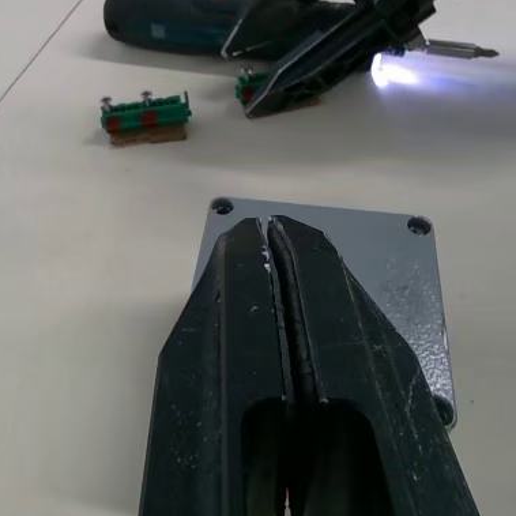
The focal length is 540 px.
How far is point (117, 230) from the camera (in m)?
0.26
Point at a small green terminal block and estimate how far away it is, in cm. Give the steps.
Position in the image: (153, 119)
Edge pixels: (101, 120), (190, 114)
Apparent span = √((190 - 101)² + (120 - 114)²) = 89 px
Physical span ≈ 4.9 cm
Distance from the camera = focal length · physical span / apparent span = 540 · 4.9 / 89 = 29.7 cm
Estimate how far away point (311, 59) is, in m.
0.28
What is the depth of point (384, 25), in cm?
27.5
